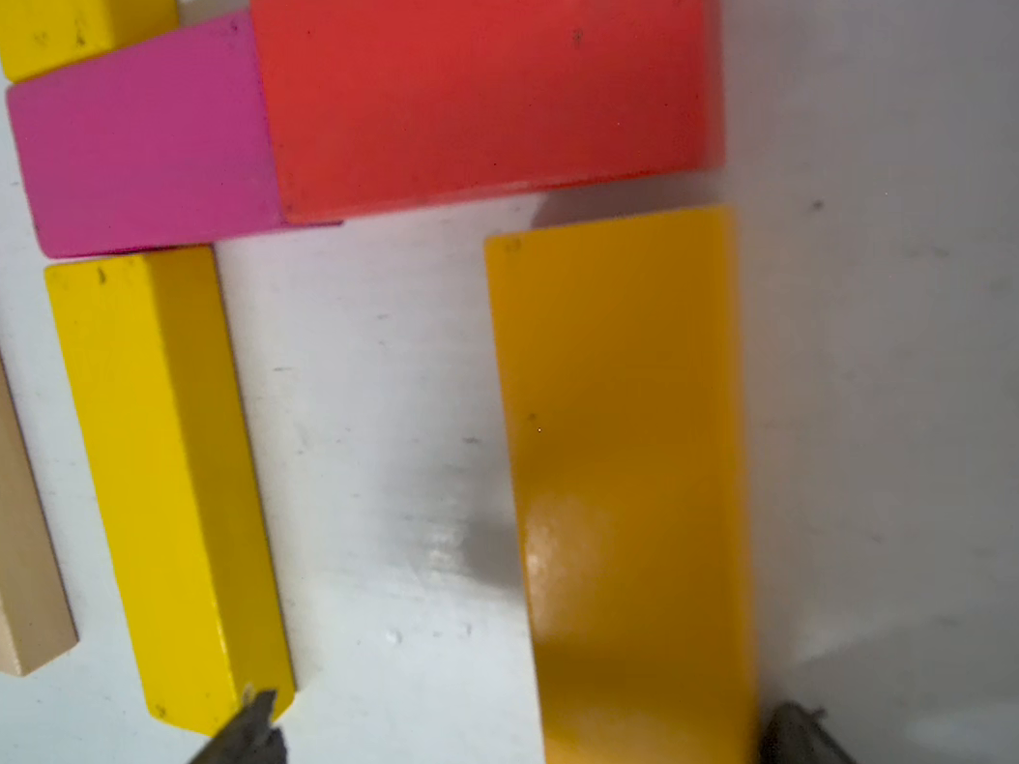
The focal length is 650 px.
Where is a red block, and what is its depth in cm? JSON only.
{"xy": [498, 57], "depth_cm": 7.5}
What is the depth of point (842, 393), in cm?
8.2
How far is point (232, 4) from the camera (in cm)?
10.7
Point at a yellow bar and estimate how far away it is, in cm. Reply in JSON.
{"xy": [137, 308], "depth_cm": 11.3}
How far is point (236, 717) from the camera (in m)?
0.09
